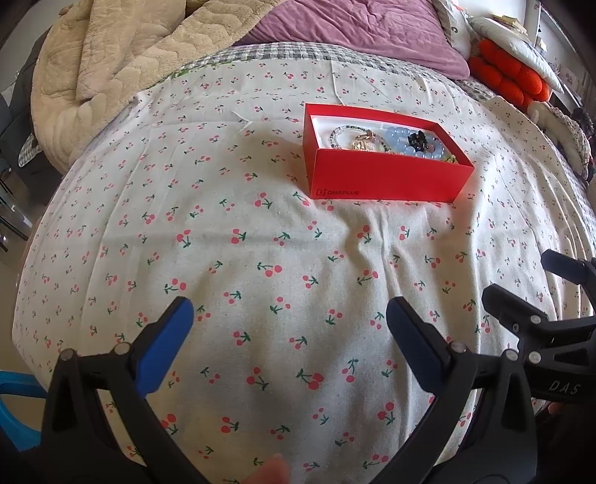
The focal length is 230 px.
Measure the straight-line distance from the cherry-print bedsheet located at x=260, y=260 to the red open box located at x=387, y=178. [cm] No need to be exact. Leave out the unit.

14

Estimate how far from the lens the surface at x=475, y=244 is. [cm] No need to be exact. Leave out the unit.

18

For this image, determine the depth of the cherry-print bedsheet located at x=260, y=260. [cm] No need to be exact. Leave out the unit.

18

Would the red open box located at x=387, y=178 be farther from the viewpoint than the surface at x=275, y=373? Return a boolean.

true

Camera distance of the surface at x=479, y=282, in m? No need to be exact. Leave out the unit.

0.16

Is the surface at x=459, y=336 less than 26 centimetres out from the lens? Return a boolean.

true

